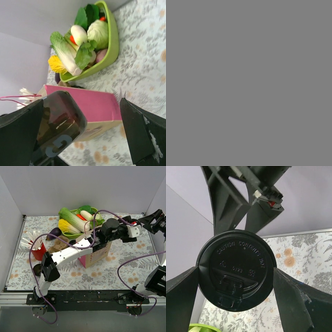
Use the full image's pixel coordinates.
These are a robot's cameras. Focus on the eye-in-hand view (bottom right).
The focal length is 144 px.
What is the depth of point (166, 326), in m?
0.079
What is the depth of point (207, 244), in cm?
14.6
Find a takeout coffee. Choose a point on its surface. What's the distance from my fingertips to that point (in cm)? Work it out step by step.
Where the fingertips would meet: at (235, 271), depth ≈ 14.9 cm
Takeout coffee: at (236, 268), depth ≈ 14.9 cm
Ahead = object depth - fingertip depth = 14.9 - 14.9 = 0.0 cm
Right of the fingertips ≈ 0.1 cm
Down from the fingertips ≈ -0.2 cm
Total distance = √(ahead² + right² + down²) = √(0.0² + 0.1² + (-0.2)²) = 0.2 cm
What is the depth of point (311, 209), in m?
0.467
